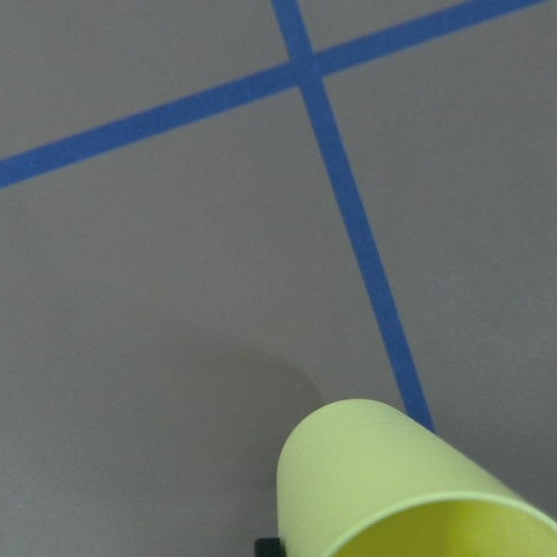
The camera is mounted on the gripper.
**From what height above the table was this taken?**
20.9 cm

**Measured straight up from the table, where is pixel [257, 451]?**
0.0 cm

